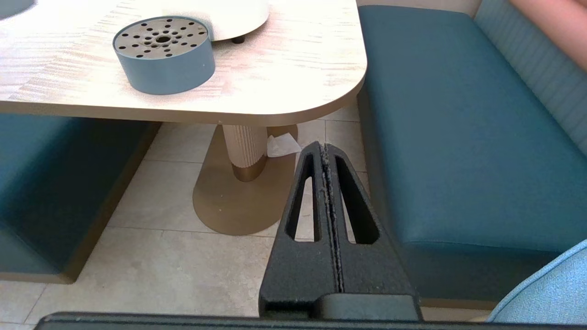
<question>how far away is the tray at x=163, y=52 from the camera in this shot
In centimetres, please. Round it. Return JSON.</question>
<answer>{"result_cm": 36}</answer>
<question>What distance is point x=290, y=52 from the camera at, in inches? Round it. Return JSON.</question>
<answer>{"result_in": 18}</answer>
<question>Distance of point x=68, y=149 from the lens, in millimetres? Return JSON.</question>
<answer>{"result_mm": 816}</answer>
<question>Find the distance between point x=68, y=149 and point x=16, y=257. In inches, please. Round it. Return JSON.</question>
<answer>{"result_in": 12}</answer>
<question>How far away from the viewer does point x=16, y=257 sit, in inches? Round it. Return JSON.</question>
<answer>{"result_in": 30}</answer>
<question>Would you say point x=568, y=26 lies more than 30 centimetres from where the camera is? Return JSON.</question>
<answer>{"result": true}</answer>
